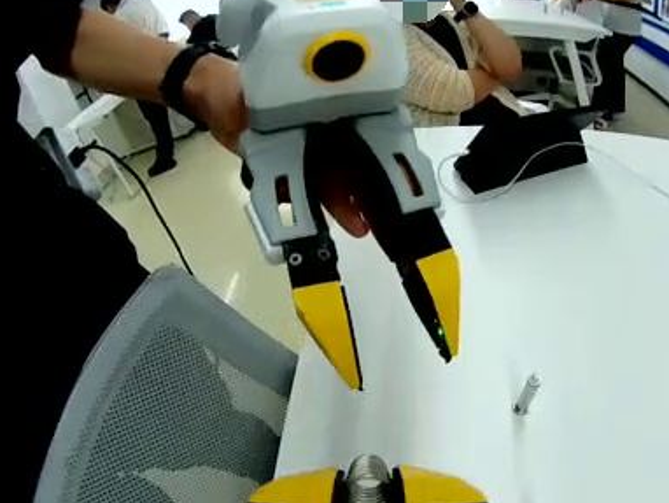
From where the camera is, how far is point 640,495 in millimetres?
173

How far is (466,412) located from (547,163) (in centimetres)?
40.1

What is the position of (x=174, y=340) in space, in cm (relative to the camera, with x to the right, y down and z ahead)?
(-13.9, 7.2, 28.8)

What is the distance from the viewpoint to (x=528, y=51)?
5.359ft

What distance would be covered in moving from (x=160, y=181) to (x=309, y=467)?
293.2cm

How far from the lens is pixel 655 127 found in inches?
71.45

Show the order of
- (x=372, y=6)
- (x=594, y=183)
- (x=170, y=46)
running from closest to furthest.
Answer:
(x=372, y=6) < (x=170, y=46) < (x=594, y=183)

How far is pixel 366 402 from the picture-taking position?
0.312 m

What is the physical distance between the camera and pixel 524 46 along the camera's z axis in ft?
5.296

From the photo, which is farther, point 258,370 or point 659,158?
point 659,158

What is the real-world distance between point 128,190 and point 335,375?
304.4 cm

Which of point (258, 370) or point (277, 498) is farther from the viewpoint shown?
point (258, 370)

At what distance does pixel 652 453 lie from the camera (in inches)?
7.58

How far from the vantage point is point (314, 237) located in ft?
0.528

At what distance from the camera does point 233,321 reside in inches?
12.81

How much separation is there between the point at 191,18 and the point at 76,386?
3.389 meters

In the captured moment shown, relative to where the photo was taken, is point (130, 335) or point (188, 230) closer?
point (130, 335)

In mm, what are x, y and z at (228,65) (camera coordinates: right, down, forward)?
(-74, -127, 222)

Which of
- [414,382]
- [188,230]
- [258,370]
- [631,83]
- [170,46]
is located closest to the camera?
[170,46]

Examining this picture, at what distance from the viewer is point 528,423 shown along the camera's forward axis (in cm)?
25.6

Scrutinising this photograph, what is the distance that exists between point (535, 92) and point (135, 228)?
8.952 ft

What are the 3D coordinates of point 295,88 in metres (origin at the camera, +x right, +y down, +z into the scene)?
(-0.018, -0.070, 0.147)

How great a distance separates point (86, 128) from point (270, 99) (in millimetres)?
3349
